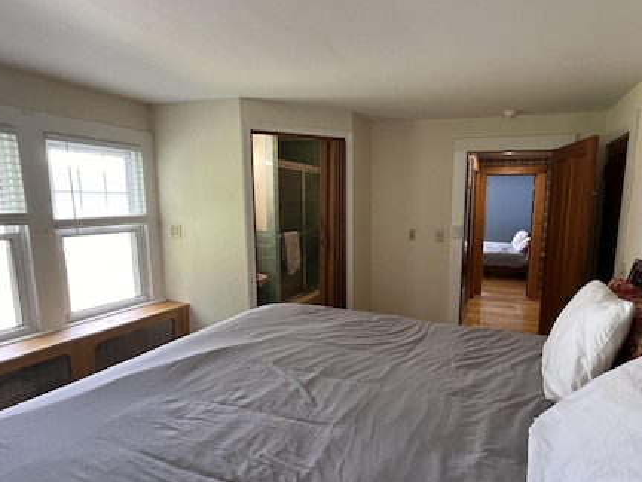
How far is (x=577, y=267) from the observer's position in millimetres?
2458

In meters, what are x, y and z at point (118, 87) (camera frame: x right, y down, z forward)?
(-1.35, -1.05, 2.92)

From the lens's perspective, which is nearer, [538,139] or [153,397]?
[153,397]

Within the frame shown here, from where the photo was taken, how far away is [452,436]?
1022mm

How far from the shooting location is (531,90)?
2.40m

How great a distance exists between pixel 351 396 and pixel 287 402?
8.7 inches

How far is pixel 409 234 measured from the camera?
12.1 feet

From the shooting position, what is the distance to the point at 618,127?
246 cm

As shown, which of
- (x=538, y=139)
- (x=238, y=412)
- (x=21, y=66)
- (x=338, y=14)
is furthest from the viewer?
(x=538, y=139)

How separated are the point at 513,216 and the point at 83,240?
7.21m

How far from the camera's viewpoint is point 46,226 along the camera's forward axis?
278cm

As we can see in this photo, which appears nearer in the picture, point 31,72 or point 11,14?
point 11,14

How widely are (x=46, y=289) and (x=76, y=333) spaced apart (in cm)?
35

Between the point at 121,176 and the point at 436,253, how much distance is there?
9.11ft

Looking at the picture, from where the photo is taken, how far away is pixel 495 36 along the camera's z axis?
1.67 meters

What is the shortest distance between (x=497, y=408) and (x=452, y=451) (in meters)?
0.28

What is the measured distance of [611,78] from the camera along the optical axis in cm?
207

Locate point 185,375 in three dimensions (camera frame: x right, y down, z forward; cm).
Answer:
(-50, 53, 153)

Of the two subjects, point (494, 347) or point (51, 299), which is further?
point (51, 299)

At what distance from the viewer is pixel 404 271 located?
3.74 m

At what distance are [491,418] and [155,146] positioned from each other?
329 centimetres

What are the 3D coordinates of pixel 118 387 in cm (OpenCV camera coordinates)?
(-69, 52, 143)

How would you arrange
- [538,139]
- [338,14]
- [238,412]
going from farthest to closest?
[538,139] > [338,14] > [238,412]
